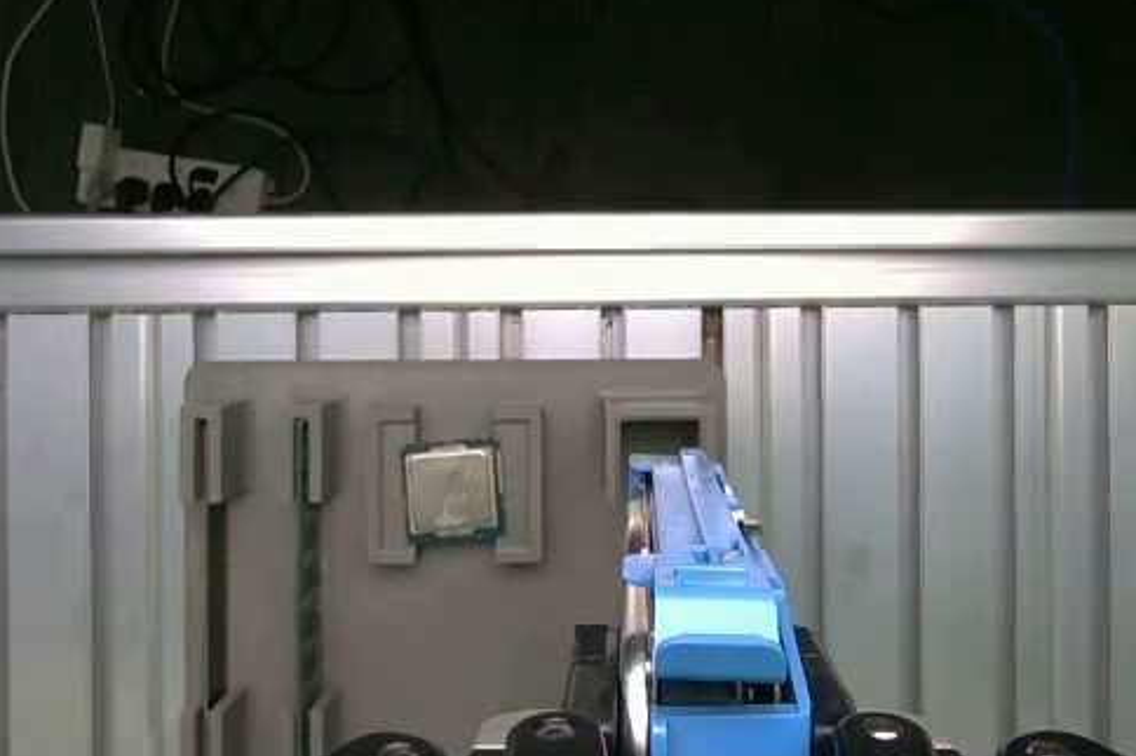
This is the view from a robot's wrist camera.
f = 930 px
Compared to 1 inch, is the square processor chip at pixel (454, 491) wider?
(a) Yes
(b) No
(a)
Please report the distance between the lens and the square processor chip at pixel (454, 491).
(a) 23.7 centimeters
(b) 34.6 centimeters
(b)
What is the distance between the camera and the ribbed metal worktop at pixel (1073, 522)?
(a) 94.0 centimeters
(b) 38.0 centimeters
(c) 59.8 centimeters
(b)
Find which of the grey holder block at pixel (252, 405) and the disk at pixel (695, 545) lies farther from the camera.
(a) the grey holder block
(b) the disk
(a)
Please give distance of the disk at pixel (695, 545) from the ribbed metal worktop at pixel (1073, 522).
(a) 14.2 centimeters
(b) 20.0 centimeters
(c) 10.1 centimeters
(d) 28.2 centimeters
(d)
